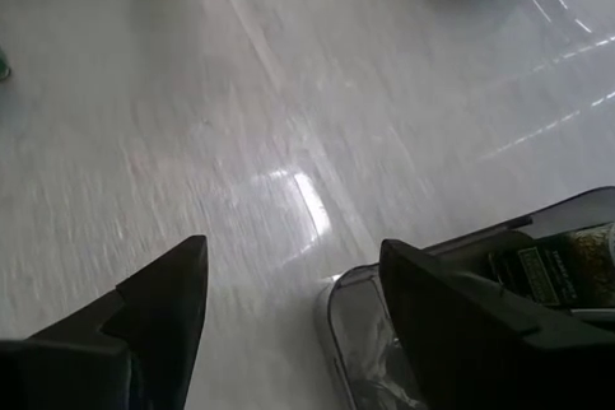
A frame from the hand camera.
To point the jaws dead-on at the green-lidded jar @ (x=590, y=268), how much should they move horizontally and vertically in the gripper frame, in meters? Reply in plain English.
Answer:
The alignment correction needed for the green-lidded jar @ (x=590, y=268) in the tool frame is 0.163 meters right and 0.061 meters down.
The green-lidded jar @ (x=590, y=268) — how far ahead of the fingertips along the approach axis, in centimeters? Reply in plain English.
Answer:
Ignoring sideways offset, the green-lidded jar @ (x=590, y=268) is ahead of the fingertips along the gripper's pointing direction by 8.9 centimeters.
